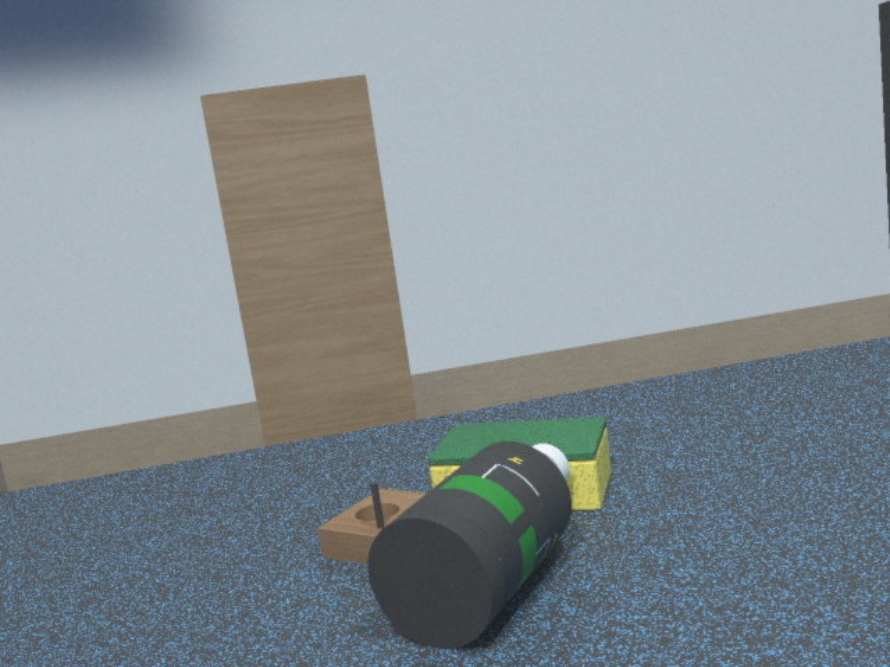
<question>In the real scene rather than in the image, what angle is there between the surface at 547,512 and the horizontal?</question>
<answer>around 79 degrees</answer>
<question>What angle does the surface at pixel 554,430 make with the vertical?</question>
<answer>around 90 degrees</answer>
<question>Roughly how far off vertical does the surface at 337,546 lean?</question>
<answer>around 0 degrees</answer>
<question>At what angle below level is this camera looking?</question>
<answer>around 11 degrees</answer>
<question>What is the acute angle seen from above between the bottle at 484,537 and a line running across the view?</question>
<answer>around 62 degrees</answer>
